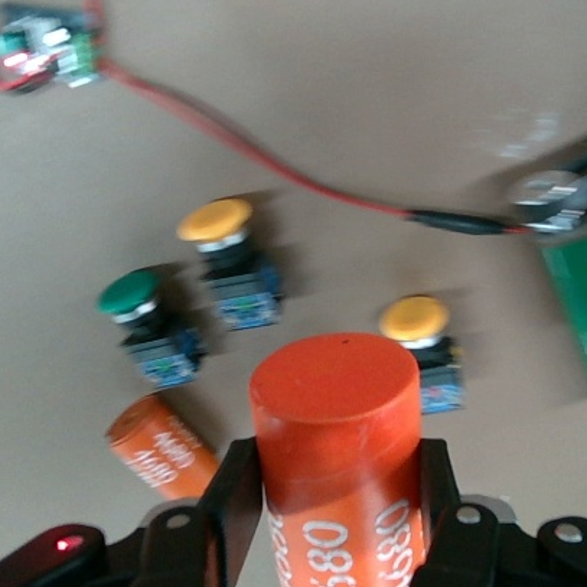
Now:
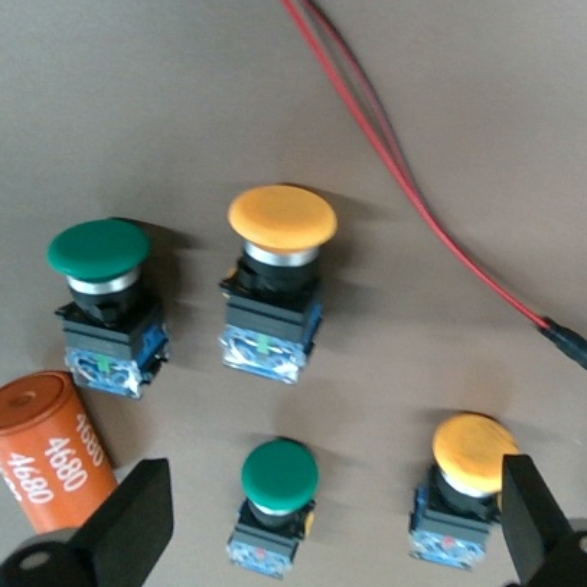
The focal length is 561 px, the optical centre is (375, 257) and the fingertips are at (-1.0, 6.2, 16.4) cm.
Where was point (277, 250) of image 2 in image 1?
[215, 238]
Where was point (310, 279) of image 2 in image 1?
[251, 251]
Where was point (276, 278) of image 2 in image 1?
[226, 257]
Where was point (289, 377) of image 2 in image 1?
[270, 319]
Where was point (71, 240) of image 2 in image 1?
[108, 293]
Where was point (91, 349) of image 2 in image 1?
[150, 358]
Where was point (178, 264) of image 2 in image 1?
[179, 284]
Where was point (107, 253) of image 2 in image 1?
[130, 289]
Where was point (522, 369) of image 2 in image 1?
[420, 252]
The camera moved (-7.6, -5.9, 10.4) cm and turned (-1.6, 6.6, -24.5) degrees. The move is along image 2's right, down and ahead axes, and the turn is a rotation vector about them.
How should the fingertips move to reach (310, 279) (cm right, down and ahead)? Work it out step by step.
Same point in image 1: (251, 251)
Lens distortion: small
Without the rotation = (251, 251) rotated by (1.6, -6.6, 24.5) degrees = (200, 169)
Disparity in x = 200 − 310 = -110 px
Pixels from centre = 200 − 375 = -175 px
Depth = (focal length × move right − pixels from centre × move ahead) / disparity = (561 × (-7.6) − (-175) × 10.4) / (-110) = (-4263.6 − (-1820)) / (-110) = -2443.6 / (-110) = 22.2 cm
Right of the camera = (x − centre x) × depth / focal length = (310 − 375) × 22.2 / 561 = -2.6 cm
Down from the camera = (y − centre y) × depth / focal length = (279 − 257) × 22.2 / 561 = 0.9 cm
From the fingertips = (right, down, depth) − fingertips = (-2.6, 0.9, 22.2) − (-1.0, 6.2, 16.4) = (-1.6, -5.3, 5.8) cm
If I closed now, would that point be between the fingertips? no
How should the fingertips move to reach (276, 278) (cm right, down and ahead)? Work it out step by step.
Same point in image 1: (226, 257)
Lens distortion: small
Without the rotation = (226, 257) rotated by (1.6, -6.6, 24.5) degrees = (173, 163)
Disparity in y = 163 − 278 = -115 px
Pixels from centre = 163 − 257 = -94 px
Depth = (focal length × move down − pixels from centre × move ahead) / disparity = (561 × (-5.9) − (-94) × 10.4) / (-115) = (-3309.9 − (-977.6)) / (-115) = -2332.3 / (-115) = 20.3 cm
Right of the camera = (x − centre x) × depth / focal length = (276 − 375) × 20.3 / 561 = -3.6 cm
Down from the camera = (y − centre y) × depth / focal length = (278 − 257) × 20.3 / 561 = 0.8 cm
From the fingertips = (right, down, depth) − fingertips = (-3.6, 0.8, 20.3) − (-1.0, 6.2, 16.4) = (-2.6, -5.4, 3.9) cm
If I closed now, would that point be between the fingertips? no
